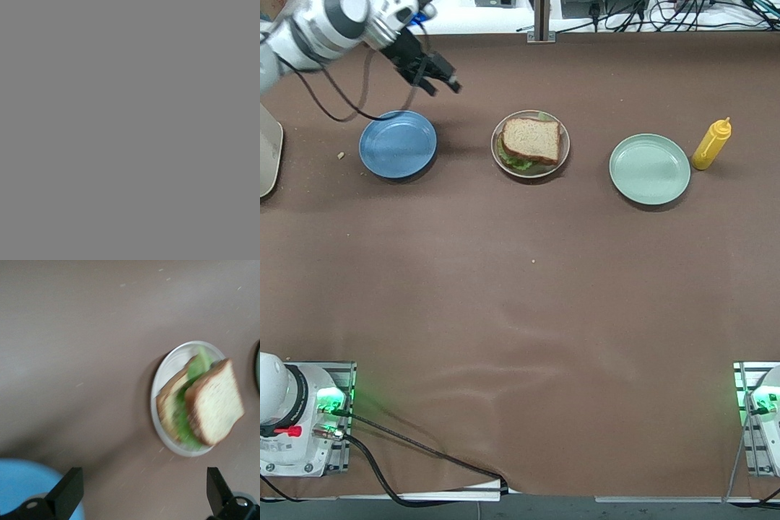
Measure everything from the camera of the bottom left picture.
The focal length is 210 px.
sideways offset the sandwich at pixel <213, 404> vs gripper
Right: 9.5 centimetres
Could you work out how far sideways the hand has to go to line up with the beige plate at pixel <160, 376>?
Right: 1.2 centimetres
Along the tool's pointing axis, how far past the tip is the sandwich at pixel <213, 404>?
Approx. 16.5 centimetres
